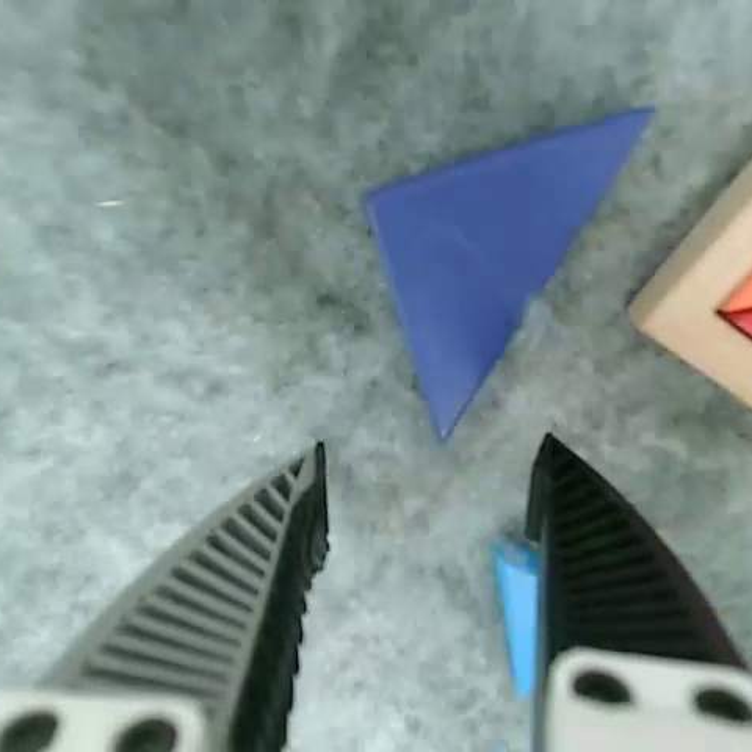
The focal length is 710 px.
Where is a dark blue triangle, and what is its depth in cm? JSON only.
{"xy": [491, 237], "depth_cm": 12.2}
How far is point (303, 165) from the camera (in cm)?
11.6
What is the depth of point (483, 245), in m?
0.12
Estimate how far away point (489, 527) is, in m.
0.15
